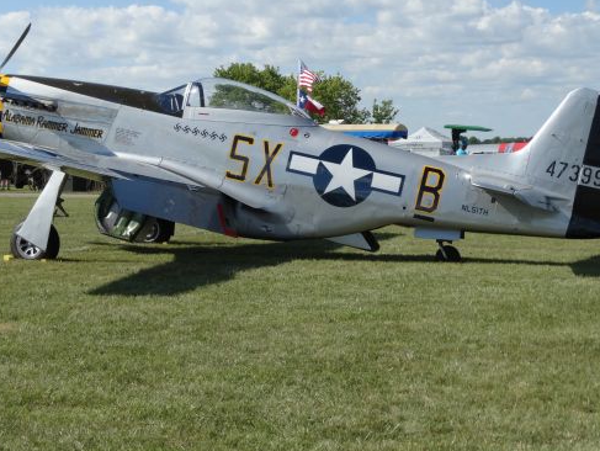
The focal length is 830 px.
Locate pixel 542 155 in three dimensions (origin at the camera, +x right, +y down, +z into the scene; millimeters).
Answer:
(3082, -884, 10636)

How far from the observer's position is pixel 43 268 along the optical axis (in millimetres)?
10202

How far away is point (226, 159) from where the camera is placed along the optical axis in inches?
447

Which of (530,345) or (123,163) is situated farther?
(123,163)

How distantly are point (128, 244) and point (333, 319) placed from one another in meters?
7.00

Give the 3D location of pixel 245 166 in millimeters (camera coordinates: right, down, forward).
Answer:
(-736, -794, 11292)

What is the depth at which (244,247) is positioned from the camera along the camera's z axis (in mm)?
13619

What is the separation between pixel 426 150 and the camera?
2115 inches

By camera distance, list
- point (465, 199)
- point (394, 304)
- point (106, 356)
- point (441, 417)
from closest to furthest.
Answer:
point (441, 417) → point (106, 356) → point (394, 304) → point (465, 199)

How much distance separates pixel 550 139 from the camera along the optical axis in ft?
34.7

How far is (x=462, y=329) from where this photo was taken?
6855mm

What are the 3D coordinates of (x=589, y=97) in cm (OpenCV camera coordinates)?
(362, -160, 1050)

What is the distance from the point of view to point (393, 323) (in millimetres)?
7084

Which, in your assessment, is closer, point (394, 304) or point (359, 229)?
point (394, 304)

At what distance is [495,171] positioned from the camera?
10845 millimetres

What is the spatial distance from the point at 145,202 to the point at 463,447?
23.5ft

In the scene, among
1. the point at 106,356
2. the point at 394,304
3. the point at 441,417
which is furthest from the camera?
the point at 394,304

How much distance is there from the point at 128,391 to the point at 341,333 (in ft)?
7.17

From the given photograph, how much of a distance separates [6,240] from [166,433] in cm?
1025

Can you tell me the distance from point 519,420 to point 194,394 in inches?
73.3

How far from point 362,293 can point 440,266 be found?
253 cm

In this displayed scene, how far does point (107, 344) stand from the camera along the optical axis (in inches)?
242

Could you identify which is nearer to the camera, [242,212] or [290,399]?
[290,399]
